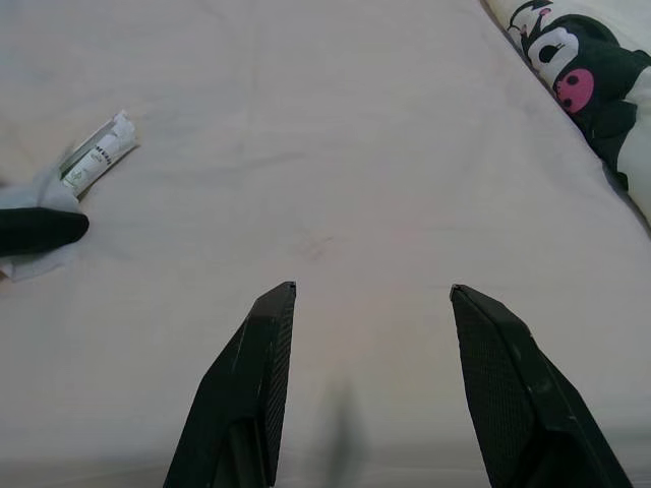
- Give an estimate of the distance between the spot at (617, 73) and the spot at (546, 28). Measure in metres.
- It comes to 0.103 m.
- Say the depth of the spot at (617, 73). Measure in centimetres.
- 35.0 cm or so.
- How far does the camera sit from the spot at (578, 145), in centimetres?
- Close to 35.6 cm.
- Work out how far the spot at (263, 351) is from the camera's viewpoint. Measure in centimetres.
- 7.6 cm, roughly.
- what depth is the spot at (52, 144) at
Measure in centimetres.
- Maybe 30.0 cm.
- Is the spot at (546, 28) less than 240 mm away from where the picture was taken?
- No.
